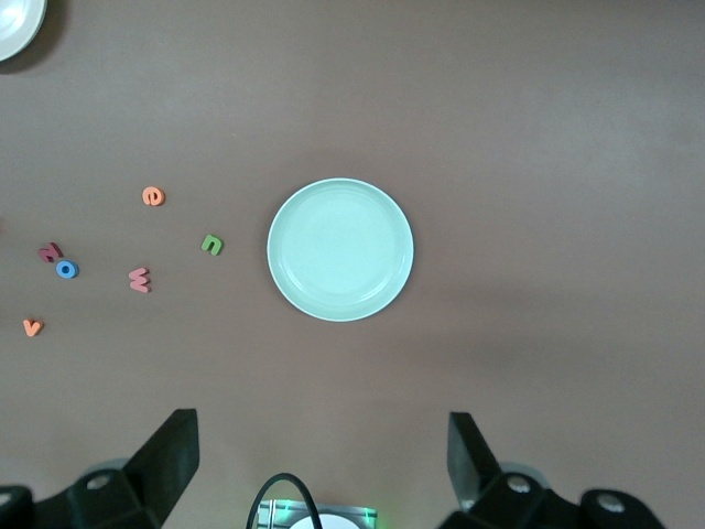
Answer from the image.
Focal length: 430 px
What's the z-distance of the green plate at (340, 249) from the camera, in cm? Somewhere near 59.7 cm.
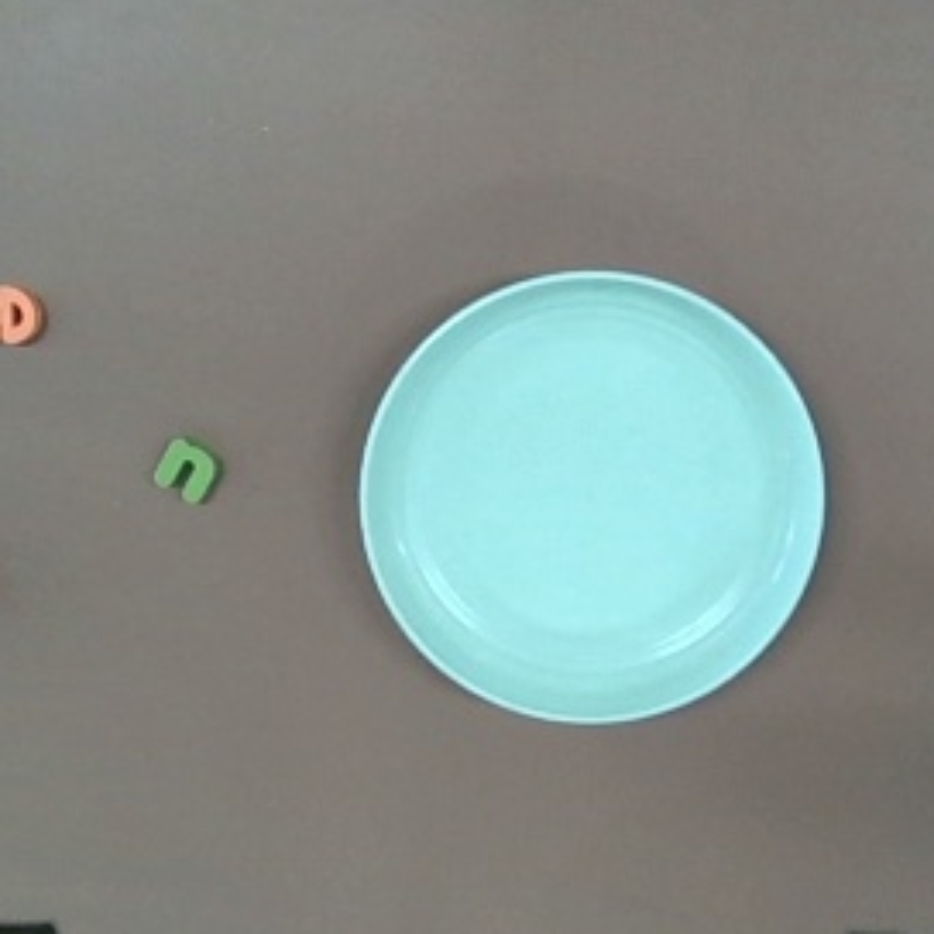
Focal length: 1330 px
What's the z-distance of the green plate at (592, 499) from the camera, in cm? Somewhere near 58.6 cm.
